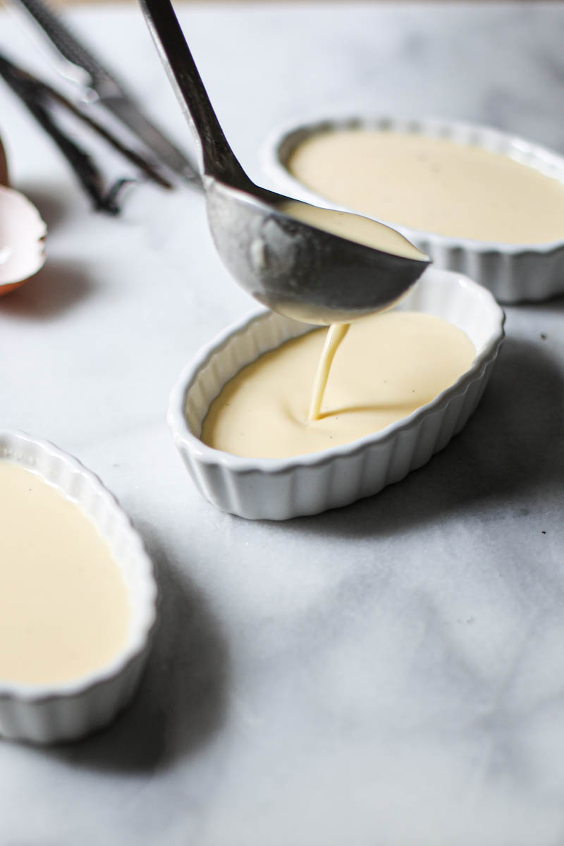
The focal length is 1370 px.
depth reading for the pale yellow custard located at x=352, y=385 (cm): 48.8
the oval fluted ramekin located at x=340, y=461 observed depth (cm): 45.1
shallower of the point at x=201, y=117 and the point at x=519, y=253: point at x=201, y=117
